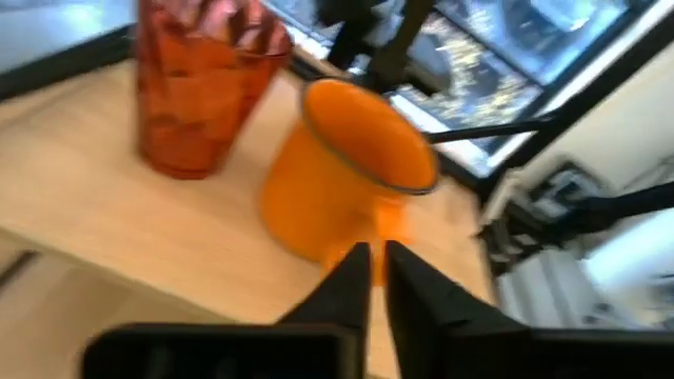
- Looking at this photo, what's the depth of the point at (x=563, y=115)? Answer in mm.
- About 646 mm.
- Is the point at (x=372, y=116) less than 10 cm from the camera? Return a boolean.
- False
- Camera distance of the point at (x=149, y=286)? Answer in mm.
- About 182 mm.
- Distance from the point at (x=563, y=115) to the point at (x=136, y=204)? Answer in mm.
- About 723 mm.
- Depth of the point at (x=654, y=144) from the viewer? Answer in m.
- About 2.011 m.
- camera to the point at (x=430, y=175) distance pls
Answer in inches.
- About 9.1 in.
